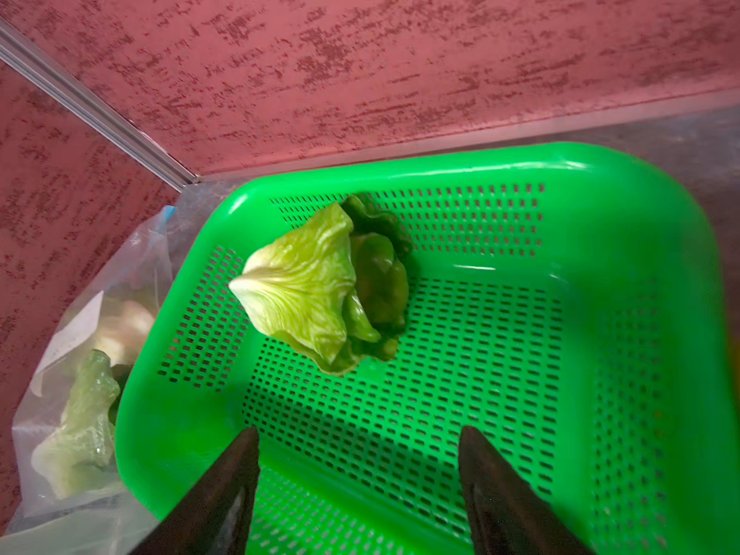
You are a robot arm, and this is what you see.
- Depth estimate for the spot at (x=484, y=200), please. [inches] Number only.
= 9
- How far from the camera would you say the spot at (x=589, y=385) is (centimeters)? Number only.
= 21
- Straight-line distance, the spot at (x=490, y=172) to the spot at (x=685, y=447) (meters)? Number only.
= 0.15
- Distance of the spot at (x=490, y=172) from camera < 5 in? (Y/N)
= N
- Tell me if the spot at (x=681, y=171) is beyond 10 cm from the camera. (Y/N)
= Y
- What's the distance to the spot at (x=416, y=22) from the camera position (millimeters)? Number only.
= 279
